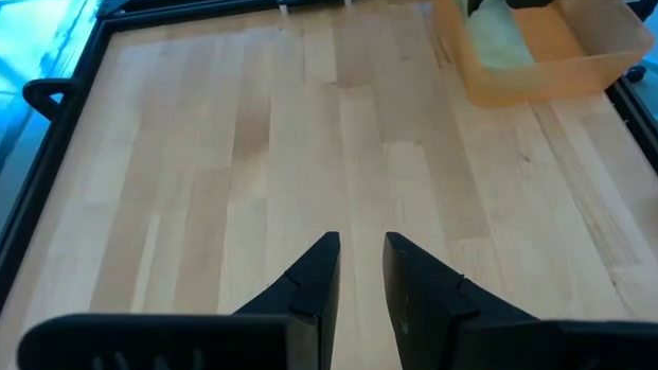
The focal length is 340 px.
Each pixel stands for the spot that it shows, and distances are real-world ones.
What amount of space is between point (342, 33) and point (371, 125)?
0.186m

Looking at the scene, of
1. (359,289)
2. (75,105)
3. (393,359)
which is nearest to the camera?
(393,359)

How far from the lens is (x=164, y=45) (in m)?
0.562

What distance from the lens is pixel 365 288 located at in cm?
33.4

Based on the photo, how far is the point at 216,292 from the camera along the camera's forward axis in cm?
34.9

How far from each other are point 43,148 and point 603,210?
671 mm

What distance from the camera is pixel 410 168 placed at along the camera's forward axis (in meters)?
0.395

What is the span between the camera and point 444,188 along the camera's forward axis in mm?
377

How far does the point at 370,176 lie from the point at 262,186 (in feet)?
0.417

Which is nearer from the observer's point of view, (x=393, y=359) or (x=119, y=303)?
(x=393, y=359)

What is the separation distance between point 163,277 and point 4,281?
0.180 metres

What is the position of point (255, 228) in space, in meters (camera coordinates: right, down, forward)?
(-0.081, 0.048, 0.379)

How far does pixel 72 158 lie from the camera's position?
0.462m

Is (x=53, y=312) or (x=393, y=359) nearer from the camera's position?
(x=393, y=359)

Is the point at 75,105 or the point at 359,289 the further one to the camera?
the point at 75,105

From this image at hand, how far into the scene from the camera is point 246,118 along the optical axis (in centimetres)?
46.2

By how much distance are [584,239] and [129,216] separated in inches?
19.45

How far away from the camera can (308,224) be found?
0.375m

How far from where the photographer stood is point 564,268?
0.321 m

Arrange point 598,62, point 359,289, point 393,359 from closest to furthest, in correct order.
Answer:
1. point 393,359
2. point 359,289
3. point 598,62

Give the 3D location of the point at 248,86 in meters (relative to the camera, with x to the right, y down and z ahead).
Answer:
(-0.115, -0.141, 0.492)

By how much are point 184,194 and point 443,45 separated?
1.330ft

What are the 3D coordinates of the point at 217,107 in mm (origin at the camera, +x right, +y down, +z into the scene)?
(-155, -107, 478)
